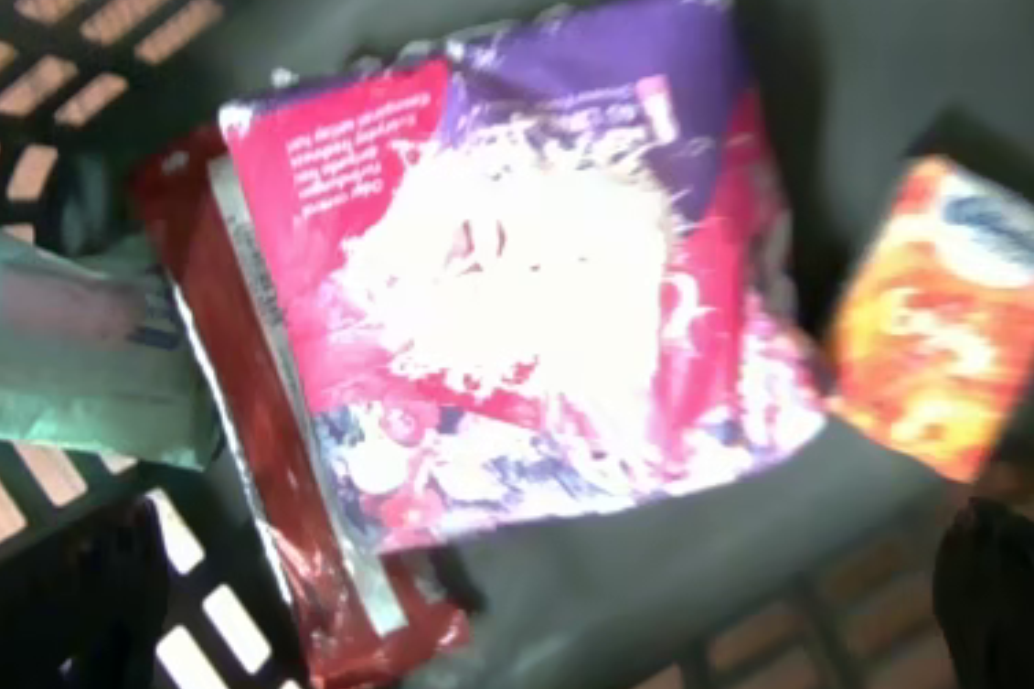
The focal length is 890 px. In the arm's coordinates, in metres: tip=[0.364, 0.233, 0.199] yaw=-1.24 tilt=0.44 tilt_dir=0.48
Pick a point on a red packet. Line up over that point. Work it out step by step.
Red packet: at (379, 624)
Going straight down, the gripper lands at: (573, 367)
Error right in the image ≈ -0.059 m
Error up in the image ≈ -0.088 m
Image right, in the arm's axes = (cos(yaw), sin(yaw)) = (cos(-1.24), sin(-1.24)) = (0.325, -0.946)
Image up, in the arm's axes = (-sin(yaw), cos(yaw)) = (0.946, 0.325)
Move = error right × image right + error up × image up = -0.059 × (0.325, -0.946) + (-0.088) × (0.946, 0.325) = (-0.102, 0.027) m
Goal = tip + move = (0.364, 0.233) + (-0.102, 0.027) = (0.262, 0.260) m
Distance to move = √((-0.102)² + 0.027²) = 0.106 m
Already lined up (within 0.02 m)? 0.106 ≥ 0.02, so no
